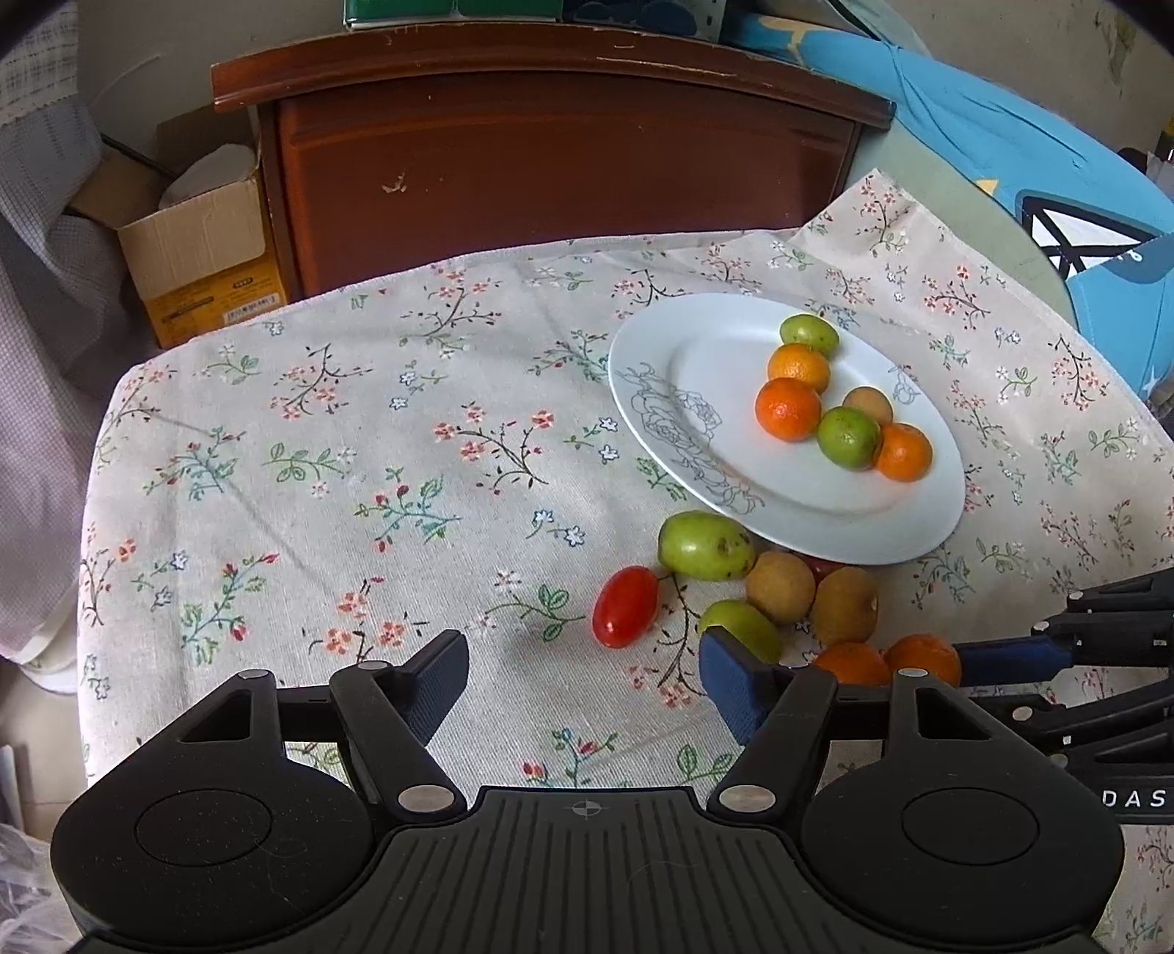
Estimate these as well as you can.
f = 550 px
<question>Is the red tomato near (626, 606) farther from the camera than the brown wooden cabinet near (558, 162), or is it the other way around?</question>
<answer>The brown wooden cabinet.</answer>
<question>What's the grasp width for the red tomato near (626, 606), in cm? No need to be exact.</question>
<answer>2 cm.</answer>
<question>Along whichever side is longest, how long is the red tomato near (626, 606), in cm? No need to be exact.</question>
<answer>3 cm.</answer>
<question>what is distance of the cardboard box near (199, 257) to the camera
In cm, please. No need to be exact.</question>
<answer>32 cm.</answer>
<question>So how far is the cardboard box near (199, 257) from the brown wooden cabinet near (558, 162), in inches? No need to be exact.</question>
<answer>11 in.</answer>
